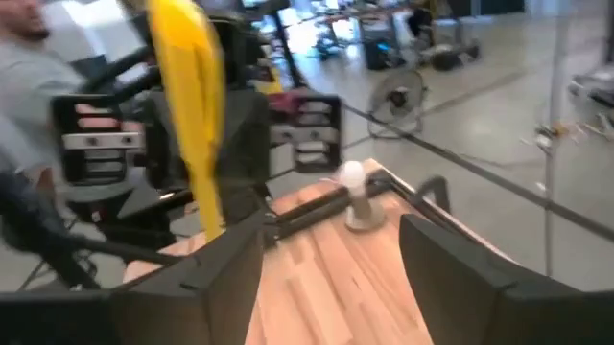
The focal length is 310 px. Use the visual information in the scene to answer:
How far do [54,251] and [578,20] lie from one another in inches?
227.71

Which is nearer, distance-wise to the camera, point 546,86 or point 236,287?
point 236,287

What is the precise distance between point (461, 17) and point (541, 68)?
1.599m

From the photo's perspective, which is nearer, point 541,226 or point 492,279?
point 492,279

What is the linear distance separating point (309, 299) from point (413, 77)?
2.650m

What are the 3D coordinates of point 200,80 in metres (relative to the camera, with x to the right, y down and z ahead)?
(-0.032, -0.029, 0.096)

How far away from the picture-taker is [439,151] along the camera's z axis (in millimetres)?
2477

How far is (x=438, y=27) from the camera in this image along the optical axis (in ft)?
14.198

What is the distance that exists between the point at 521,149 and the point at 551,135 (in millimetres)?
223

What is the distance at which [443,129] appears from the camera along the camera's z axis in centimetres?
275.4

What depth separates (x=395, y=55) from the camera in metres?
4.567

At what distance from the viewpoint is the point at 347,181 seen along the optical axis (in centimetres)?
64.5

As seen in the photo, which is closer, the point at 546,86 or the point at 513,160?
the point at 513,160

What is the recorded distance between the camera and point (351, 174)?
0.639 metres

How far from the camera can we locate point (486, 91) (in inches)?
123.79

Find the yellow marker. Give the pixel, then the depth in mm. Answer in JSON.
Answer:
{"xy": [188, 105], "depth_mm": 100}

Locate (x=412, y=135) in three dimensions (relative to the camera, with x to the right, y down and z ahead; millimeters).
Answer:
(984, -355, 2842)

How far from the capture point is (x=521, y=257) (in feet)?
4.788
